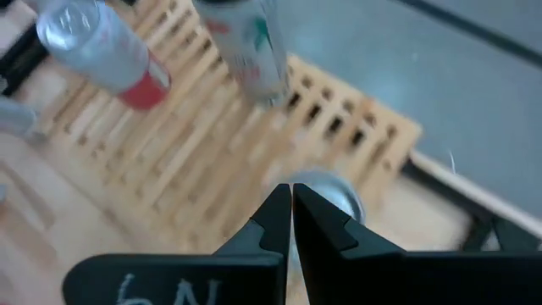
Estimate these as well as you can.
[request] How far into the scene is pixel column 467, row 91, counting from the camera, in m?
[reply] roughly 1.287 m
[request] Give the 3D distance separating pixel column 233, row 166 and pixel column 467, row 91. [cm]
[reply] roughly 142.0 cm
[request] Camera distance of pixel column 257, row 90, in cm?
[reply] roughly 26.5 cm
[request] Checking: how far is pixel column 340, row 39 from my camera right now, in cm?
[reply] roughly 143.9 cm
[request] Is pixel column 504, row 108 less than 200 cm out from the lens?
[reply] yes
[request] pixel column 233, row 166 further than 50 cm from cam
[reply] no
